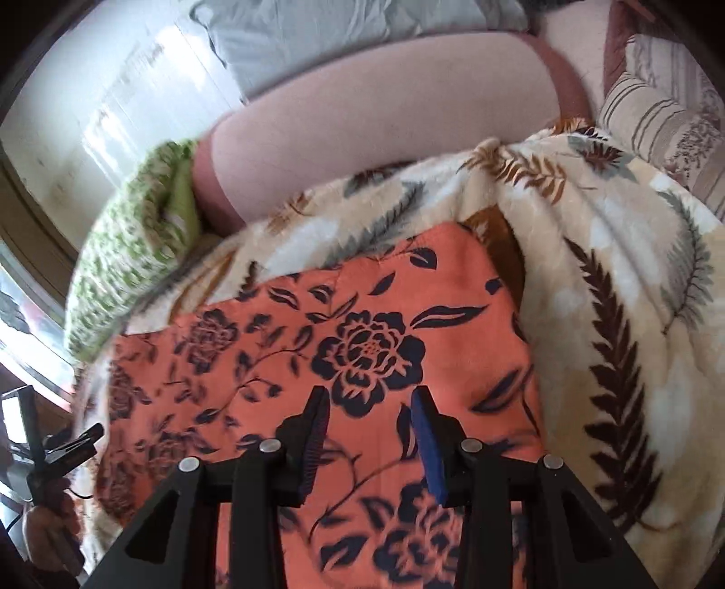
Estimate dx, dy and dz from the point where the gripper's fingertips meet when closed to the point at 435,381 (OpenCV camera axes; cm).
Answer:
(3.5, -0.4, 1.2)

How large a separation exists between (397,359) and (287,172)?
393 millimetres

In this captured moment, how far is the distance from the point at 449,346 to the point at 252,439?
14.7 cm

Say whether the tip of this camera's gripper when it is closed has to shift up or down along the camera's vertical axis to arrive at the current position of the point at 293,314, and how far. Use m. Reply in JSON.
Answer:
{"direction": "up", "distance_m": 0.040}

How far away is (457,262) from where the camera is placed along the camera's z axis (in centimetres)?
18.1

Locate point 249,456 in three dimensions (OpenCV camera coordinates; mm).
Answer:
(-35, 41, 71)

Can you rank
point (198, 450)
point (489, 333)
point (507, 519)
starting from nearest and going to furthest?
point (507, 519) → point (489, 333) → point (198, 450)

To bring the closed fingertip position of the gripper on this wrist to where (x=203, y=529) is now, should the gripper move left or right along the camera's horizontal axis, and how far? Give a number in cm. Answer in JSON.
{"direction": "left", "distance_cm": 4.4}

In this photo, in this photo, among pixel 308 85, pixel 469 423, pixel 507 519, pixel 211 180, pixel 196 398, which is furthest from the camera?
pixel 211 180

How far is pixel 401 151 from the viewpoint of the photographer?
379 mm

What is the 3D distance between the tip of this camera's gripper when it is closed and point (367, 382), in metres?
0.036

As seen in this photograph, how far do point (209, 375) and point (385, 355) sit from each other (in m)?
0.169

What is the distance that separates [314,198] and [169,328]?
0.912ft

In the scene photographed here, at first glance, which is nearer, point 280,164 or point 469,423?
point 469,423

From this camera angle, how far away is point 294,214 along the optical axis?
0.383 meters

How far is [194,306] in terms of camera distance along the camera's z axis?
13.83 inches

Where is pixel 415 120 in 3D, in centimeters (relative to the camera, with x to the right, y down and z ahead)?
(7.4, -30.8, 34.6)

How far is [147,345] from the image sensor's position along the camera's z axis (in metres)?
0.281

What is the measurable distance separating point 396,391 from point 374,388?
0.014m

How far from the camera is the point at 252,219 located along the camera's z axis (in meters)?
0.455

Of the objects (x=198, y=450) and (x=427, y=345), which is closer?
(x=427, y=345)

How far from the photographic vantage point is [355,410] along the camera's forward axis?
6.22 inches

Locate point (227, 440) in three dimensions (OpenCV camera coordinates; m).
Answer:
(-0.108, 0.093, 0.180)

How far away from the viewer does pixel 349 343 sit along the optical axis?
0.616 ft

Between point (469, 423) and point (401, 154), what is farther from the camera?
point (401, 154)

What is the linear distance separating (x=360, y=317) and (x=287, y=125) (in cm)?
38.1

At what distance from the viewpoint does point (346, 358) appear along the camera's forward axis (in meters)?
0.181
